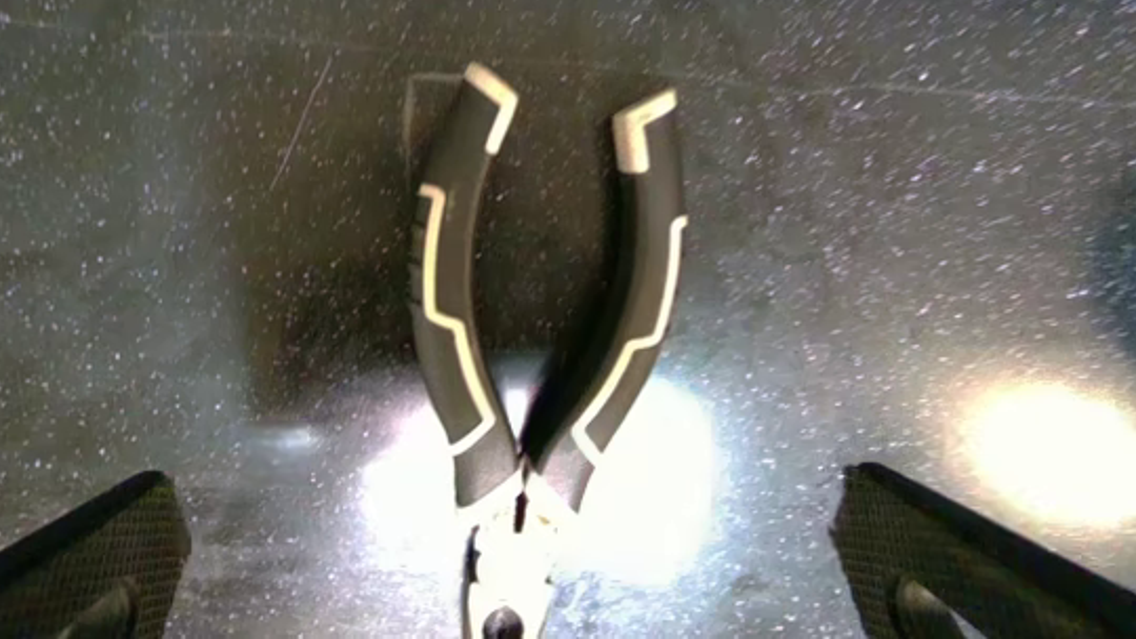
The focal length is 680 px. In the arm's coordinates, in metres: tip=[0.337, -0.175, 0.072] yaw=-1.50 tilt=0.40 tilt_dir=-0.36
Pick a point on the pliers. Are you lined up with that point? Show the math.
Pliers: at (520, 480)
Going straight down, the gripper lands at: (471, 413)
Error right in the picture ≈ 0.011 m
Error up in the picture ≈ -0.016 m
Picture right, in the arm's axes = (cos(yaw), sin(yaw)) = (cos(-1.50), sin(-1.50)) = (0.071, -0.997)
Picture up, in the arm's axes = (-sin(yaw), cos(yaw)) = (0.997, 0.071)
Move = error right · picture right + error up · picture up = 0.011 · (0.071, -0.997) + (-0.016) · (0.997, 0.071) = (-0.015, -0.012) m
New position = tip + move = (0.337, -0.175) + (-0.015, -0.012) = (0.322, -0.187) m
Length of the move = √((-0.015)² + (-0.012)²) = 0.019 m
Lined up (within 0.02 m)? 0.019 < 0.02, so yes
